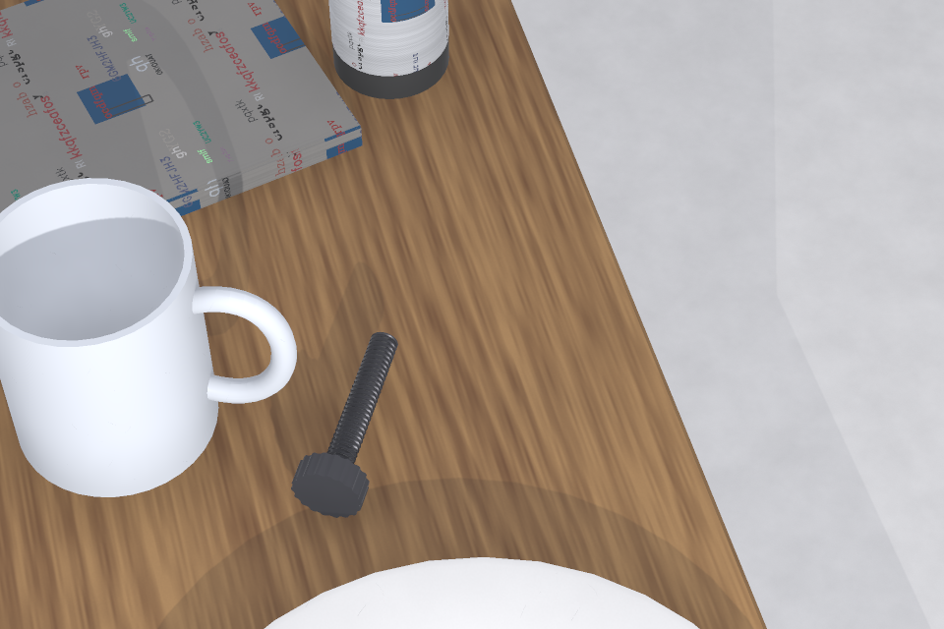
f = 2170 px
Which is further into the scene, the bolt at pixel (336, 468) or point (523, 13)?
point (523, 13)
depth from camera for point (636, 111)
2.24 m
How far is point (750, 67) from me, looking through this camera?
2.28 m
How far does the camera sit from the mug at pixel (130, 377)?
0.81 m
